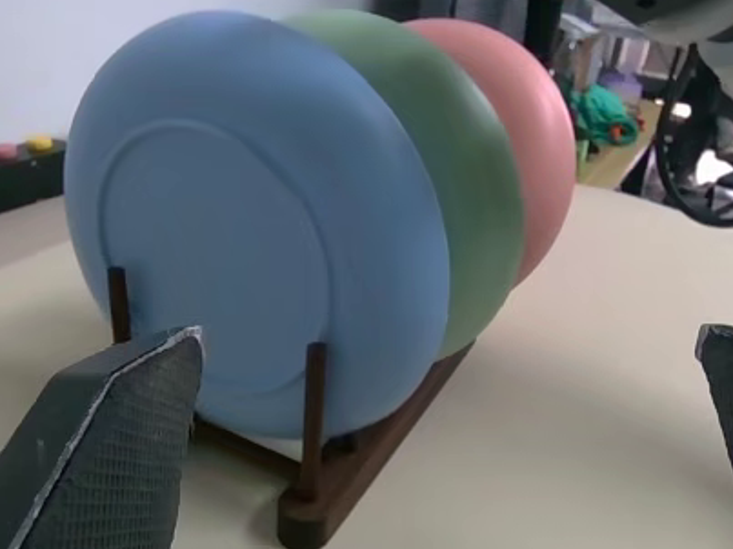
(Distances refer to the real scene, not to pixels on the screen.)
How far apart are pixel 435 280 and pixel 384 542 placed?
113 millimetres

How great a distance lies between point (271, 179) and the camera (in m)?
0.252

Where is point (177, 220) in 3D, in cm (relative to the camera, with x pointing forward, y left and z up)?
(28.2, 7.3, 2.0)

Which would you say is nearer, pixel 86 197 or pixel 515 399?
pixel 86 197

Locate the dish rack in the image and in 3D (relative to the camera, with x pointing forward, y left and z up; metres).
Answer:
(351, 459), at (0.315, 0.007, -0.082)

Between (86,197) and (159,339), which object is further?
(86,197)

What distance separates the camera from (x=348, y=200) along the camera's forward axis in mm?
247

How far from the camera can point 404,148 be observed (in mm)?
253

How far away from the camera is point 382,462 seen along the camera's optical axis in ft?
1.094

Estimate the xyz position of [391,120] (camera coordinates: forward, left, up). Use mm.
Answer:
(257, -9, 54)

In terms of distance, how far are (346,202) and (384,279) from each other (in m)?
0.030

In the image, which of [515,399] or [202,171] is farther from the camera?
[515,399]

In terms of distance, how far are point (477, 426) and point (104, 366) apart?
0.312 m

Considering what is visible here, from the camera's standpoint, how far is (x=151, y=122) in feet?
0.872

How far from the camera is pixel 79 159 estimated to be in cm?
29.6

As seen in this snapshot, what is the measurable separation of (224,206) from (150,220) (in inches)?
1.58

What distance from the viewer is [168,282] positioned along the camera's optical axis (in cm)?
29.8

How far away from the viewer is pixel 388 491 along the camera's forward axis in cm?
32.0
